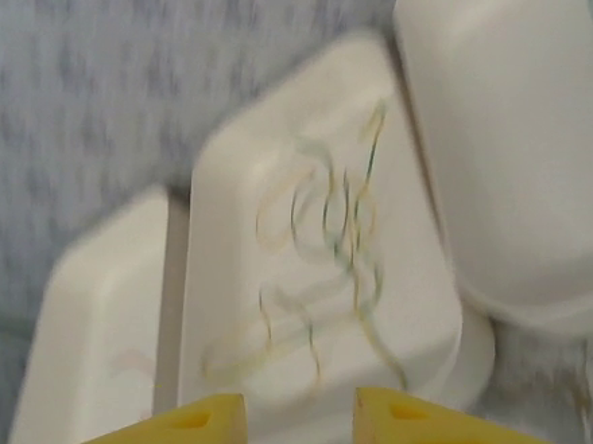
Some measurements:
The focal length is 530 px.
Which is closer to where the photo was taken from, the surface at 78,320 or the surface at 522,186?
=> surface at 522,186
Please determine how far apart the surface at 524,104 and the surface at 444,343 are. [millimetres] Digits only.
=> 211
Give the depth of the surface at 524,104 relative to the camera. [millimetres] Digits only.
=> 437
